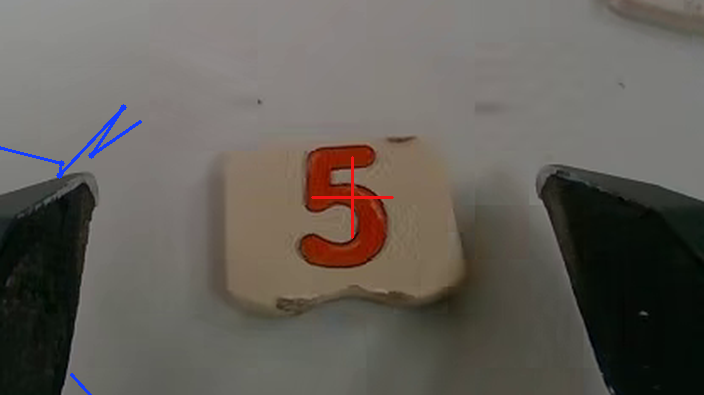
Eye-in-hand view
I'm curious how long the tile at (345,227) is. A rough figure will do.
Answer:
~4 cm
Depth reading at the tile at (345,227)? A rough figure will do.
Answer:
~10 cm
